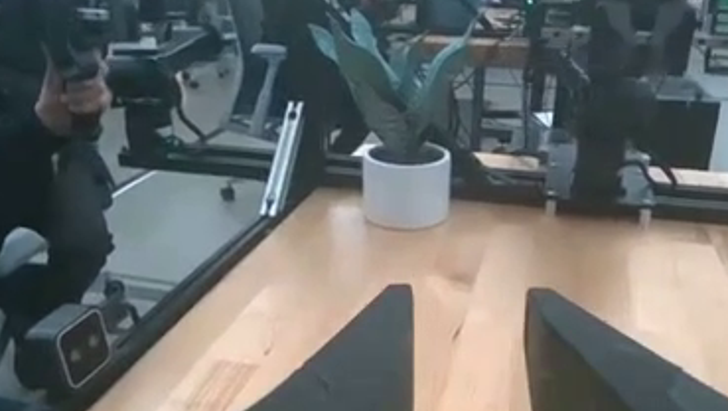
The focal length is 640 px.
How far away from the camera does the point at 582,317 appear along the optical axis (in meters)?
0.086

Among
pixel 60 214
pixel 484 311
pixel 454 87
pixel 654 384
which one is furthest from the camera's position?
pixel 60 214

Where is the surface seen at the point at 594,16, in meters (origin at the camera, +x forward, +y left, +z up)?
(0.553, -0.204, 0.166)

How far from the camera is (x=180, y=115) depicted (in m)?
0.914

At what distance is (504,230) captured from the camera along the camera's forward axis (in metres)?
0.705

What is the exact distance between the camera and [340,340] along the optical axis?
3.14 inches

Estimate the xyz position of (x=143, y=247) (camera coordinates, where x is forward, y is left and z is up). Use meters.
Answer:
(2.249, 0.750, -0.146)

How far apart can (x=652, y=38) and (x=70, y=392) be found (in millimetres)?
517

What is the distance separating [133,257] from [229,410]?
1855 millimetres

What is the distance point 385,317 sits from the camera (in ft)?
0.287

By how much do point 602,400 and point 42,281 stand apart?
5.492 ft

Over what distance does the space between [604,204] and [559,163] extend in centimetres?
7.5

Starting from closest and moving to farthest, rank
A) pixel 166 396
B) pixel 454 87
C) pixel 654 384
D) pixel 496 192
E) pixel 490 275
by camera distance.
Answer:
pixel 654 384 < pixel 166 396 < pixel 490 275 < pixel 454 87 < pixel 496 192

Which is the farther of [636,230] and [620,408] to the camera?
[636,230]

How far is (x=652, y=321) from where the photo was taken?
0.526 metres

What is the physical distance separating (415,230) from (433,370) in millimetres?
256

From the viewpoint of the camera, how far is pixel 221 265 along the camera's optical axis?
631mm

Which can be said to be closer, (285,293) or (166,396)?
(166,396)

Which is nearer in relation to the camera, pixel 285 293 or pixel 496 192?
pixel 285 293

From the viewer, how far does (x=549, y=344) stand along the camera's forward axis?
0.091 m

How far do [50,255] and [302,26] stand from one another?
1.053 m

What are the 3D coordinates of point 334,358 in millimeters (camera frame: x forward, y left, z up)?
(74, 3, -18)

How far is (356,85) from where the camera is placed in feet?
2.157
